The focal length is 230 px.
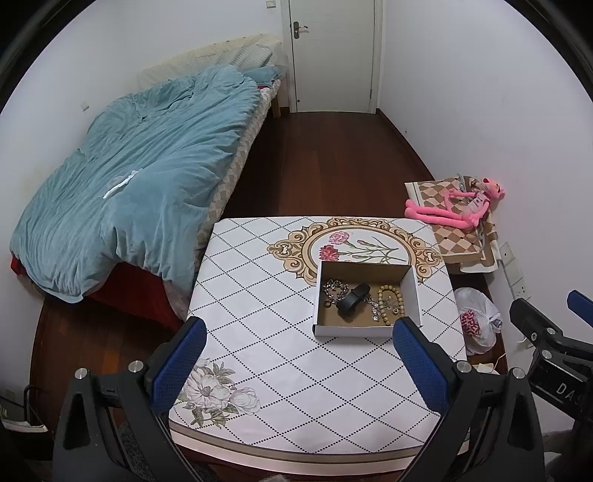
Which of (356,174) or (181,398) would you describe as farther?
(356,174)

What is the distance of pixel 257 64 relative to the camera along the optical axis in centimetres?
148.8

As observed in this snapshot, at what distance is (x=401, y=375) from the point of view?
33.2cm

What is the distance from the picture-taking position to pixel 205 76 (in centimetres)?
124.6

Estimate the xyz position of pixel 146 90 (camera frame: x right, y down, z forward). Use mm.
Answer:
(-1294, -1374, 1239)

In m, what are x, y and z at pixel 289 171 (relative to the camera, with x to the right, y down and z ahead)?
(-0.060, -0.526, 1.433)

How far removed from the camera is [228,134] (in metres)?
0.697

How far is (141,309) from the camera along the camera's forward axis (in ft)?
1.977

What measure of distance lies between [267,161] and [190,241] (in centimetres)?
122.0

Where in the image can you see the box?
[413,293]

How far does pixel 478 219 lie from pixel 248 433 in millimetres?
973

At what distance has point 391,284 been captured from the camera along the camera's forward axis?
436 millimetres

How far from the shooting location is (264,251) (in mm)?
506

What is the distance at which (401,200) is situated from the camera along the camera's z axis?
123.8 cm

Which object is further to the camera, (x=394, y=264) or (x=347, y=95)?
(x=347, y=95)

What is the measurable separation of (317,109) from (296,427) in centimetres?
254.4

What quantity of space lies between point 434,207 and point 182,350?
1026mm

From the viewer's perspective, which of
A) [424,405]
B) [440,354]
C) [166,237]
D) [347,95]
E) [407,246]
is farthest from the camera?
[347,95]
